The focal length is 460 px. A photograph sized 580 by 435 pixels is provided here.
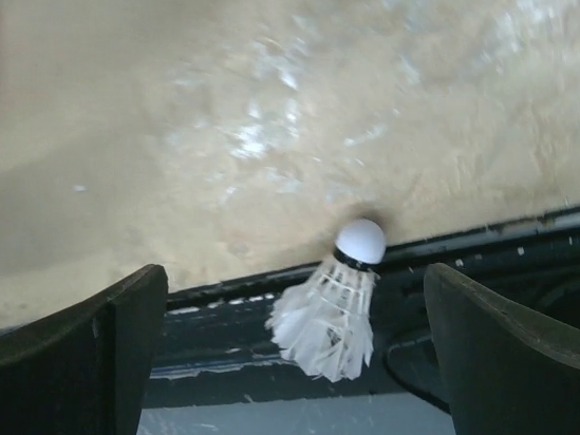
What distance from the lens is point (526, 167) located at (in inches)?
8.64

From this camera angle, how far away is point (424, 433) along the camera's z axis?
0.361 m

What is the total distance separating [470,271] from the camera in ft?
0.845

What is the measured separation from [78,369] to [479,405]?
88 millimetres

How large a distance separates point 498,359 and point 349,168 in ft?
0.516

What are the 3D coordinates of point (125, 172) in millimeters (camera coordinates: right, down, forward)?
(-98, -27, 276)

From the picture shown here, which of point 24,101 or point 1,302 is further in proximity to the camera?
point 1,302

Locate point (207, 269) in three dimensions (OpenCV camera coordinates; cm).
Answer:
(-5.5, 3.5, 31.1)

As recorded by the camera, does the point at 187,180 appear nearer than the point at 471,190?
No

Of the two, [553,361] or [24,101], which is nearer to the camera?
[553,361]

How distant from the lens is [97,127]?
0.261m

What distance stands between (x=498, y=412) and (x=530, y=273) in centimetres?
17.7

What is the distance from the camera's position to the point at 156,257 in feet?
1.029

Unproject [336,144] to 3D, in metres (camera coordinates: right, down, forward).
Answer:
(0.024, -0.037, 0.234)

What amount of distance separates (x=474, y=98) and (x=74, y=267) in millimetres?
292

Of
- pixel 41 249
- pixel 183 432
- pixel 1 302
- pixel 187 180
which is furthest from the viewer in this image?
pixel 183 432

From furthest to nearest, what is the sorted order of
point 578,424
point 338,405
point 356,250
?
1. point 338,405
2. point 356,250
3. point 578,424

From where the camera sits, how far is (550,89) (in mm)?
197

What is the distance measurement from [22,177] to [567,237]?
324 mm

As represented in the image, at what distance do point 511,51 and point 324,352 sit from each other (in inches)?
6.59

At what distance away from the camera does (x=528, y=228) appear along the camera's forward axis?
0.238 meters

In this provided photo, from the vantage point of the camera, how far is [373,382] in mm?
331

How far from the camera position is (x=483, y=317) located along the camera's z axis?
10.2cm
